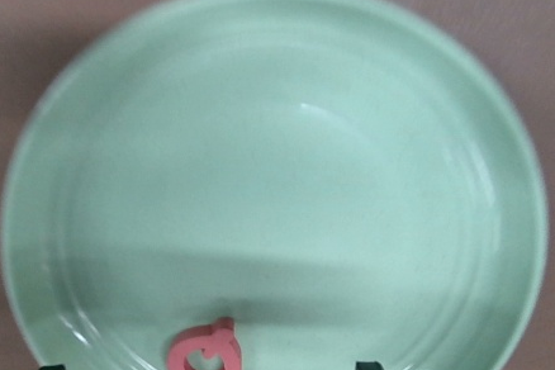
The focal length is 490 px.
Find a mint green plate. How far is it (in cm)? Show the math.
Pixel: (341, 89)
Edge pixels: (36, 357), (508, 101)
Apparent size = √((508 − 36)² + (357 − 101)²) = 537 px
Actual size ≈ 19.8 cm
Depth = focal length × actual size ÷ apparent size = 490 × 19.8 ÷ 537 = 18.1 cm
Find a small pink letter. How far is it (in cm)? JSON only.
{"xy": [205, 357], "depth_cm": 20.7}
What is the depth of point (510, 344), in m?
0.184
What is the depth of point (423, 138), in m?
0.183
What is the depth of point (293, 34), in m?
0.173
